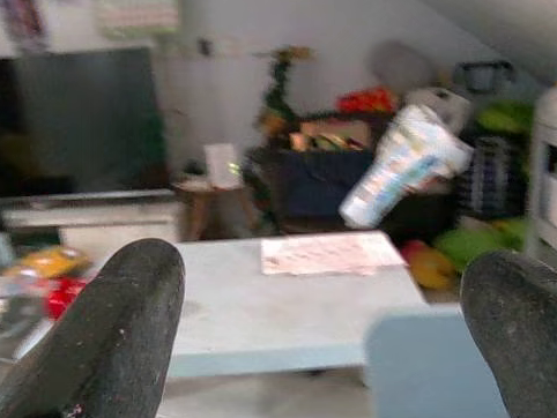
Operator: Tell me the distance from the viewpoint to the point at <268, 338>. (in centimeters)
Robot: About 82.7 cm.
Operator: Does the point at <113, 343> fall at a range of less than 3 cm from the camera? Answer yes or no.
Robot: No.
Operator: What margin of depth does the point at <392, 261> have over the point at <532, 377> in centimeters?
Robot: About 98.3 cm.
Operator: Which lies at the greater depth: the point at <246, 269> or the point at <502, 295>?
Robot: The point at <246, 269>.
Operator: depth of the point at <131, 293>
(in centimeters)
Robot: About 7.4 cm.
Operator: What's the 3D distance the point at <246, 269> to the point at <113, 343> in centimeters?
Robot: About 101.7 cm.
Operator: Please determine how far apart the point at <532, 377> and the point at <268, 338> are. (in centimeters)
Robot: About 78.3 cm.
